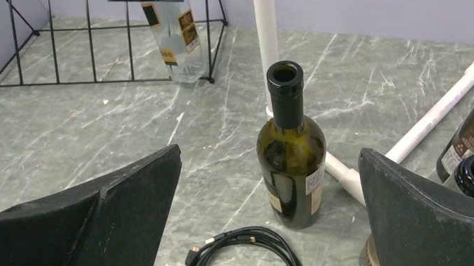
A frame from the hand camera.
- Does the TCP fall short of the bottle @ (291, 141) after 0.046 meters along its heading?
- Yes.
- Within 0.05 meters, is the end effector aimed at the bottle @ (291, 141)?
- No.
